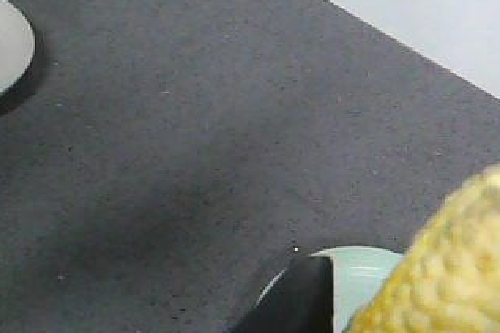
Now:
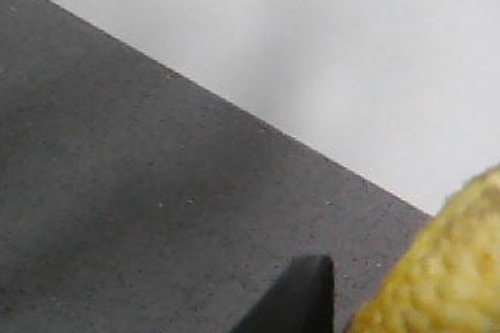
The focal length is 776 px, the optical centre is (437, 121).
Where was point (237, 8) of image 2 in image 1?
out of view
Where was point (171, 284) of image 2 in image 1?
[354, 153]
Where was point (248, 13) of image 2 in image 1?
out of view
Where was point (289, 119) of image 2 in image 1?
[429, 42]
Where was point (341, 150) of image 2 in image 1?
[471, 68]
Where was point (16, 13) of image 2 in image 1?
out of view
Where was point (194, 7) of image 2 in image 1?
out of view
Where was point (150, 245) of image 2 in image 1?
[335, 125]
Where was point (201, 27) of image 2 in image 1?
out of view
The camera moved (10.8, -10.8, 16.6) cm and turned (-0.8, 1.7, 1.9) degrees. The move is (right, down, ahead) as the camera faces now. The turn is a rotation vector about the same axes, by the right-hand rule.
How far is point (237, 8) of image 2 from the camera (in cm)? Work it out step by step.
In image 1: out of view, so can't triangulate
Depth by eye: about 73.4 cm
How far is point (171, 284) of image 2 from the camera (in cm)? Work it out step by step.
In image 1: (354, 153)
Lens distortion: small
Without the rotation = (354, 153) rotated by (0.8, -1.7, -1.9) degrees = (332, 145)
Shift in x = 332 - 171 = 161 px
Pixels from centre = 332 - 437 = -105 px
Depth = (focal length * move right - pixels from centre * move ahead) / shift = (776 * 10.8 - (-105) * 16.6) / 161 = (8380.8 - (-1743)) / 161 = 10123.8 / 161 = 62.9 cm
